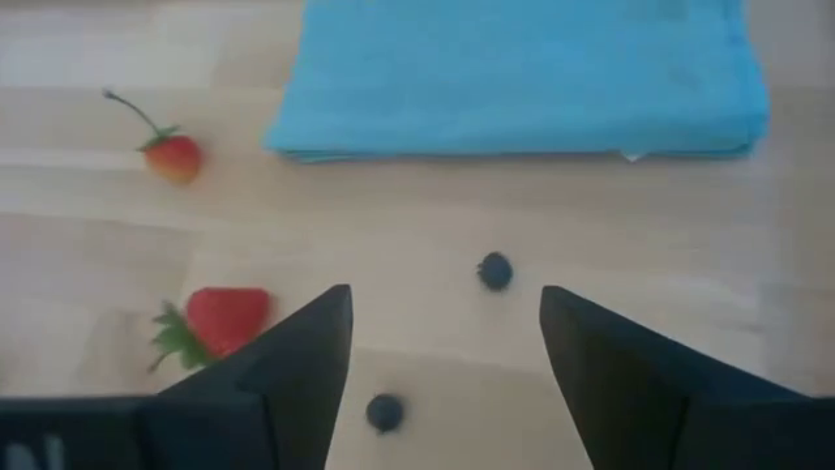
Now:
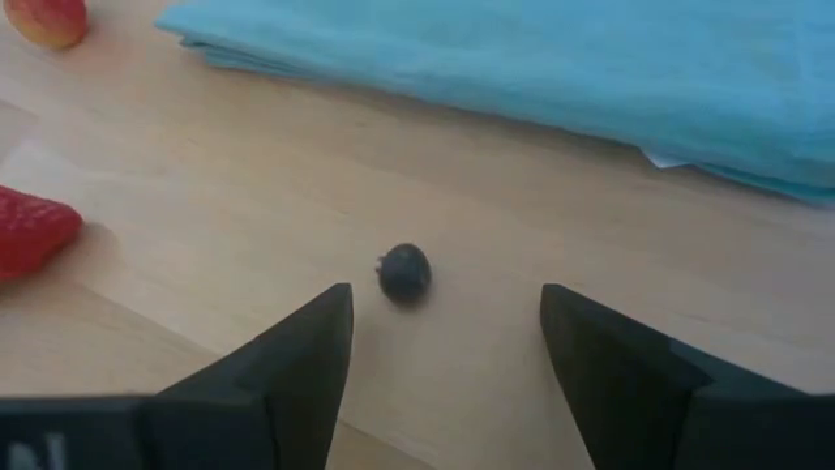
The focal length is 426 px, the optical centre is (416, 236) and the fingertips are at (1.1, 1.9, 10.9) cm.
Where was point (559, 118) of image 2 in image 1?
[557, 145]
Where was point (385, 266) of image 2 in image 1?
[484, 269]
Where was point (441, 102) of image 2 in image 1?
[474, 152]
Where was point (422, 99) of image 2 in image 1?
[459, 153]
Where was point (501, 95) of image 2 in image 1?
[516, 140]
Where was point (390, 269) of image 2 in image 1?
[487, 270]
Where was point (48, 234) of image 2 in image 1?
[256, 311]
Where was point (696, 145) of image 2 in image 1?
[653, 142]
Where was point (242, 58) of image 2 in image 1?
[323, 153]
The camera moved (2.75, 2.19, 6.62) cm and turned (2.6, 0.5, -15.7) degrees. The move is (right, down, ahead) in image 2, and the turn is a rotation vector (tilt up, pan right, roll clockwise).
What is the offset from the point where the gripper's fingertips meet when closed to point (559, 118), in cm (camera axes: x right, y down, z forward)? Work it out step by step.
Same point in image 1: (557, 145)
Lens distortion: small
Corrected for the turn = (557, 145) rotated by (-2.6, -0.5, 15.7) degrees = (569, 206)
Shift in y = 206 - 118 = 88 px
Pixels from centre = 206 - 236 = -30 px
Depth = (focal length · move down - pixels from centre · move ahead) / shift = (426 · 2.19 - (-30) · 6.62) / 88 = (932.94 - (-198.6)) / 88 = 1131.54 / 88 = 12.9 cm
Right of the camera = (x - centre x) · depth / focal length = (559 - 416) · 12.9 / 426 = 4.3 cm
Down from the camera = (y - centre y) · depth / focal length = (118 - 236) · 12.9 / 426 = -3.6 cm
Offset = (right, down, depth) - fingertips = (4.3, -3.6, 12.9) - (1.1, 1.9, 10.9) = (3.2, -5.5, 2.0) cm
Between the fingers? no
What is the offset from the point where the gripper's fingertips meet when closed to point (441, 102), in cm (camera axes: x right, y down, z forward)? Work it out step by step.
Same point in image 1: (474, 152)
Lens distortion: small
Corrected for the turn = (474, 152) rotated by (-2.6, -0.5, 15.7) degrees = (488, 190)
Shift in y = 190 - 102 = 88 px
Pixels from centre = 190 - 236 = -46 px
Depth = (focal length · move down - pixels from centre · move ahead) / shift = (426 · 2.19 - (-46) · 6.62) / 88 = (932.94 - (-304.52)) / 88 = 1237.46 / 88 = 14.1 cm
Right of the camera = (x - centre x) · depth / focal length = (441 - 416) · 14.1 / 426 = 0.8 cm
Down from the camera = (y - centre y) · depth / focal length = (102 - 236) · 14.1 / 426 = -4.4 cm
Offset = (right, down, depth) - fingertips = (0.8, -4.4, 14.1) - (1.1, 1.9, 10.9) = (-0.3, -6.3, 3.2) cm
Between the fingers? no
